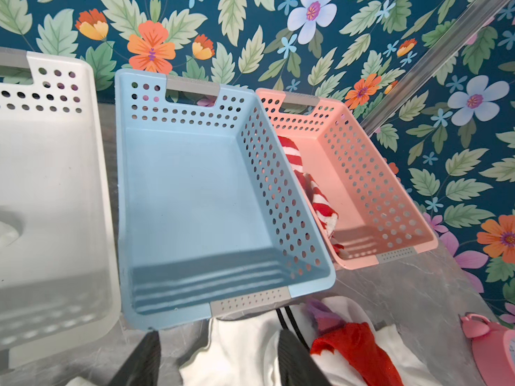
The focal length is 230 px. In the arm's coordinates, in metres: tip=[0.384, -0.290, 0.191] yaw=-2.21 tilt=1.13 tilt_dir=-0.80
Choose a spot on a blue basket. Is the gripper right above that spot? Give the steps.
Blue basket: at (221, 248)
Spot straight below the gripper: (164, 371)
Offset right in the picture ~ 0.055 m
Offset up in the picture ~ 0.131 m
Picture right, in the arm's axes = (cos(yaw), sin(yaw)) = (cos(-2.21), sin(-2.21)) = (-0.597, -0.803)
Picture up, in the arm's axes = (-sin(yaw), cos(yaw)) = (0.803, -0.597)
Move = offset right * picture right + offset up * picture up = 0.055 * (-0.597, -0.803) + 0.131 * (0.803, -0.597) = (0.072, -0.122) m
Goal = tip + move = (0.384, -0.290) + (0.072, -0.122) = (0.456, -0.412) m
Distance to move = sqrt(0.072**2 + (-0.122)**2) = 0.142 m
Lined up (within 0.02 m)? 0.142 >= 0.02, so no
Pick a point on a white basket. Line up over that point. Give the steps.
White basket: at (7, 161)
Spot straight below the gripper: (164, 371)
Offset right in the picture ~ -0.210 m
Offset up in the picture ~ 0.189 m
Picture right, in the arm's axes = (cos(yaw), sin(yaw)) = (cos(-2.21), sin(-2.21)) = (-0.597, -0.803)
Picture up, in the arm's axes = (-sin(yaw), cos(yaw)) = (0.803, -0.597)
Move = offset right * picture right + offset up * picture up = -0.210 * (-0.597, -0.803) + 0.189 * (0.803, -0.597) = (0.277, 0.056) m
Goal = tip + move = (0.384, -0.290) + (0.277, 0.056) = (0.661, -0.234) m
Distance to move = sqrt(0.277**2 + 0.056**2) = 0.283 m
Lined up already (within 0.02 m)? 0.283 >= 0.02, so no
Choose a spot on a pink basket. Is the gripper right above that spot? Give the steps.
Pink basket: at (382, 231)
Spot straight below the gripper: (164, 371)
Offset right in the picture ~ 0.340 m
Offset up in the picture ~ 0.195 m
Picture right, in the arm's axes = (cos(yaw), sin(yaw)) = (cos(-2.21), sin(-2.21)) = (-0.597, -0.803)
Picture up, in the arm's axes = (-sin(yaw), cos(yaw)) = (0.803, -0.597)
Move = offset right * picture right + offset up * picture up = 0.340 * (-0.597, -0.803) + 0.195 * (0.803, -0.597) = (-0.046, -0.389) m
Goal = tip + move = (0.384, -0.290) + (-0.046, -0.389) = (0.338, -0.679) m
Distance to move = sqrt((-0.046)**2 + (-0.389)**2) = 0.392 m
Lined up (within 0.02 m)? 0.392 >= 0.02, so no
